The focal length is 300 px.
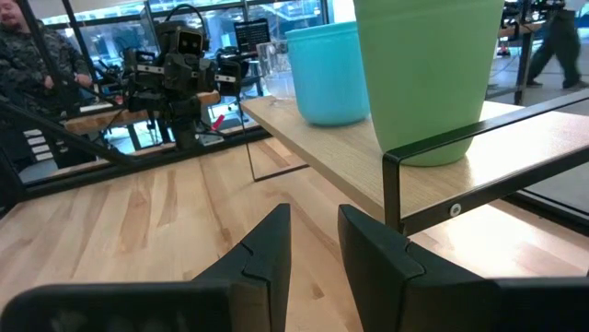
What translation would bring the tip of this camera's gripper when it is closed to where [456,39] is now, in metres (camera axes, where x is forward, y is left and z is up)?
(0.040, -0.071, 0.082)

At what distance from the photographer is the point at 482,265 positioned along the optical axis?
11.65 inches

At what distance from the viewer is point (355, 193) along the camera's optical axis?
0.589 feet

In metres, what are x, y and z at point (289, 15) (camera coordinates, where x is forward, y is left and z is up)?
(4.661, 0.046, 2.335)

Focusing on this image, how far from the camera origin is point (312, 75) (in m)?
0.270

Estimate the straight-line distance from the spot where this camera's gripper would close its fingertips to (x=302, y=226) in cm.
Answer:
30.2

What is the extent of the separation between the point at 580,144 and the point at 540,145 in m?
0.022

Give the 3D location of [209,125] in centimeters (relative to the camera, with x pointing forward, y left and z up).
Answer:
(77.8, 21.5, 10.2)

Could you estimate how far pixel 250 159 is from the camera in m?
0.656

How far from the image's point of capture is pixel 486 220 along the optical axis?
35.7cm

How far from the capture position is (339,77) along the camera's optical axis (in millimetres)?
262

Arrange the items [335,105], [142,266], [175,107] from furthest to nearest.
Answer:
[175,107]
[142,266]
[335,105]

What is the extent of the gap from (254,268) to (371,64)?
0.500 feet

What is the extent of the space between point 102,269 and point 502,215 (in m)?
0.503

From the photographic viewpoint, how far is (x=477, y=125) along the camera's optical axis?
0.532 ft

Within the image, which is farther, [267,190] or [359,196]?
[267,190]

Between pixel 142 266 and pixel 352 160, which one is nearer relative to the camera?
pixel 352 160

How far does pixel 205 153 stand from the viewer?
28.86 inches

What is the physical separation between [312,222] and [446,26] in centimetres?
30.3

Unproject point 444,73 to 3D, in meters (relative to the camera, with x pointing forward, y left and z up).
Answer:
(0.157, -0.080, 0.048)

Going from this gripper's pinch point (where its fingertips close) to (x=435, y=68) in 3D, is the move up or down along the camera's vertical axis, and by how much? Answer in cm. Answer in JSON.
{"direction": "up", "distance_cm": 6.9}

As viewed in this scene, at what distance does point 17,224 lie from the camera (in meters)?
0.529

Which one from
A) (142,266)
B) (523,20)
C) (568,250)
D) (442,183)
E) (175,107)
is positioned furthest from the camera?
(523,20)

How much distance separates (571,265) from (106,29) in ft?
15.340

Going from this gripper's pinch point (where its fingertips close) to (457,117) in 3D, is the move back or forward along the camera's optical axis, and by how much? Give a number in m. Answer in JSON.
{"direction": "forward", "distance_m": 0.059}

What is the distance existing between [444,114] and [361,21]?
0.234 feet

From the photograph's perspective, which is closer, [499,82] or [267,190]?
[267,190]
